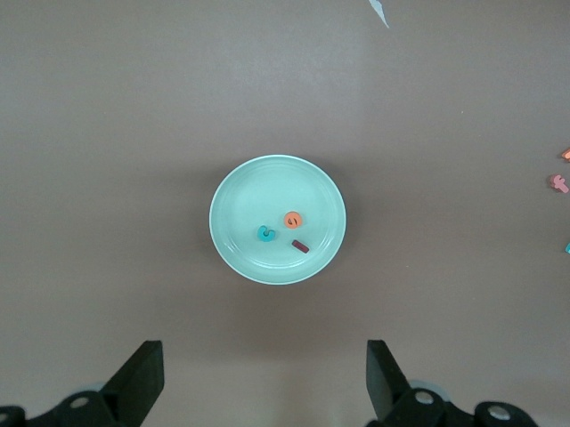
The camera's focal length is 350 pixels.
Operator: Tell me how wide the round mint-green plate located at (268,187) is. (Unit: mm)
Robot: 196 millimetres
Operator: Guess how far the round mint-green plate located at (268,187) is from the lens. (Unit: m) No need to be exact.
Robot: 0.51 metres
